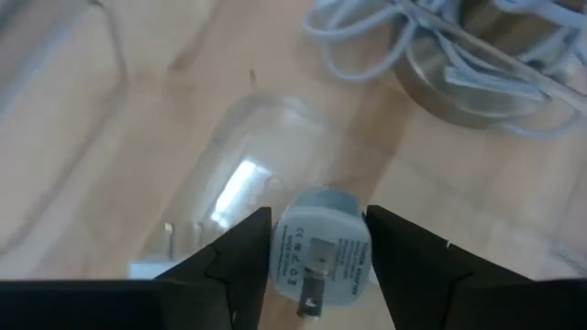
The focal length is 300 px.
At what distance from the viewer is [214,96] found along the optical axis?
0.167 metres

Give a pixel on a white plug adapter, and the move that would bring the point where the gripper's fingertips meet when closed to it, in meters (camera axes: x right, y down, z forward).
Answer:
(320, 257), offset (-0.003, 0.007, -0.024)

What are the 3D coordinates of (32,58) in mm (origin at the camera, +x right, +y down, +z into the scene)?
(-148, -62, 165)

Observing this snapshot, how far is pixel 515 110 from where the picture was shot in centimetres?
16.3

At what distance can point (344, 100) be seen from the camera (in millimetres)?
170

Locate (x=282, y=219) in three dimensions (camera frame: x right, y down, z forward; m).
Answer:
(-0.004, 0.015, 0.086)

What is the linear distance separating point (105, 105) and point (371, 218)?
154 mm

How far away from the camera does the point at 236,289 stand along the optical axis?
0.062 m

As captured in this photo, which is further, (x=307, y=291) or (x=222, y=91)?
(x=222, y=91)

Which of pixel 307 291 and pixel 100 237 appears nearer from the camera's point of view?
pixel 307 291

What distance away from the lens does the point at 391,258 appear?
0.279 feet

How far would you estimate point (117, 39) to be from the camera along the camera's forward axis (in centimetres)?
16.9

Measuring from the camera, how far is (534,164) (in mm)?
172

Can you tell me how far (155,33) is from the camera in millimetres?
171

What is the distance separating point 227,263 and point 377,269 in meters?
0.053

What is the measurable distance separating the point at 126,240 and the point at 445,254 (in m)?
0.149
